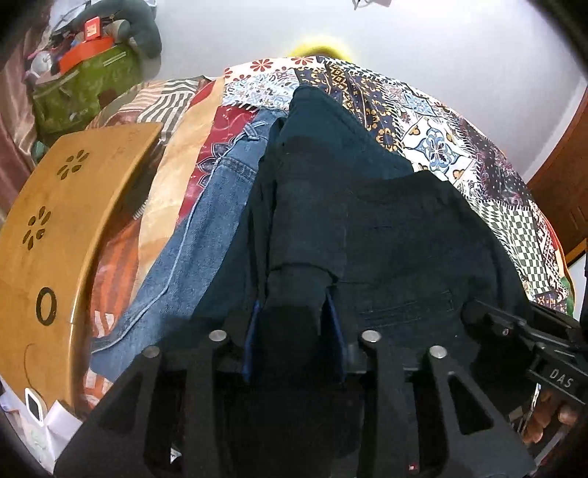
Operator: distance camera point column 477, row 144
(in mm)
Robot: About 339 mm.
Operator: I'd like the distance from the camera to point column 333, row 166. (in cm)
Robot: About 16.9 cm.
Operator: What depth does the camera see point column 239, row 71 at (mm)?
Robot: About 312 mm.
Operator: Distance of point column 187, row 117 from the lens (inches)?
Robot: About 11.6 in.
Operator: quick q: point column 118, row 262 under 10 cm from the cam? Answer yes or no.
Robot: No.
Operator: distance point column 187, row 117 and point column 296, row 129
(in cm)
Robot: About 23.8 cm.
